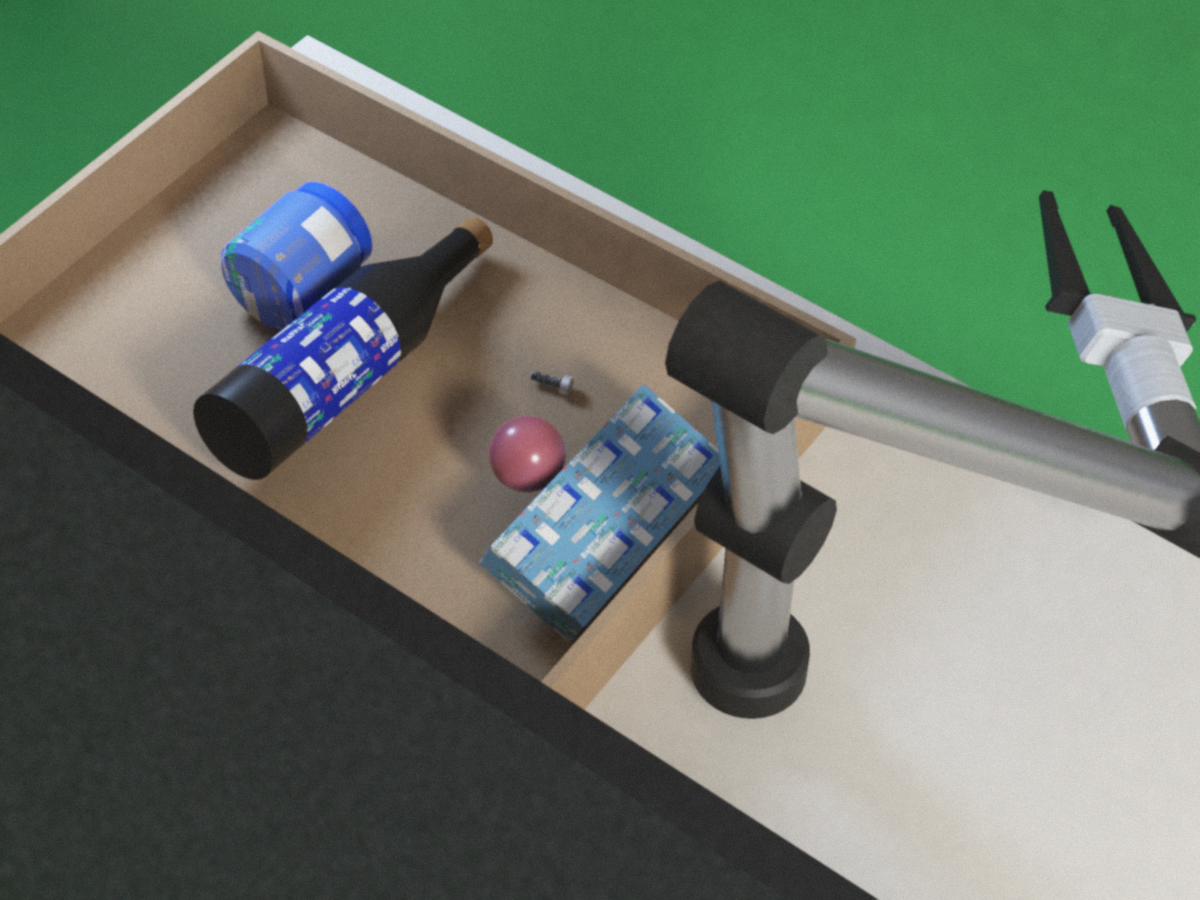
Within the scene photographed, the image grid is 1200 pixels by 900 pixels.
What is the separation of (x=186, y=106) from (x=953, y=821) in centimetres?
86.5

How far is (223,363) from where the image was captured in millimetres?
1706

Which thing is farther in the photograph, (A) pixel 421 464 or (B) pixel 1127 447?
(A) pixel 421 464

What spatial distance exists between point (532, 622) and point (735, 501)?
10.69 inches

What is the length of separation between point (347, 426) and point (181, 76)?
144.2 centimetres

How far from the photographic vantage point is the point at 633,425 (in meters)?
1.59

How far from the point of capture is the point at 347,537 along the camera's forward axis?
1.60 m

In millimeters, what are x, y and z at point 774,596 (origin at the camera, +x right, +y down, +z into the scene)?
(115, 96, 1420)

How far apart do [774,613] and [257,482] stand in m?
0.43

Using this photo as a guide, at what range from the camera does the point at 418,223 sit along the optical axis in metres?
1.81

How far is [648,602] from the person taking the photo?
151.6 cm

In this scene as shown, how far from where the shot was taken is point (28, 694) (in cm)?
120.0

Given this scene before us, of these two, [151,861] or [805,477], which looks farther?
[805,477]

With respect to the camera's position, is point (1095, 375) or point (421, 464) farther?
point (1095, 375)

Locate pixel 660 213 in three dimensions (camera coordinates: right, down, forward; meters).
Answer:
(0.079, -0.307, 2.804)

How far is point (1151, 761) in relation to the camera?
1486 millimetres

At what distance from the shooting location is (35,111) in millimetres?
2919
